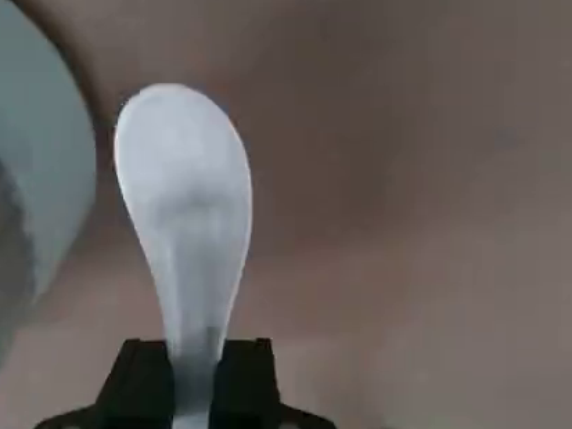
[INFO] pixel [514, 134] to pixel [9, 396] straight line (m): 0.521
[INFO] pixel [410, 208] to pixel [180, 360] straight line (m): 0.305
[INFO] pixel [400, 291] to pixel [479, 159] straight line (m): 0.130
[INFO] farther-by pixel [400, 291] vs pixel [479, 159] (m): 0.067
[INFO] depth to pixel [410, 208] (m): 0.415
[INFO] deeper object, pixel [180, 360] vs pixel [9, 396]: pixel [9, 396]
[INFO] pixel [514, 134] depth estimate (m): 0.384
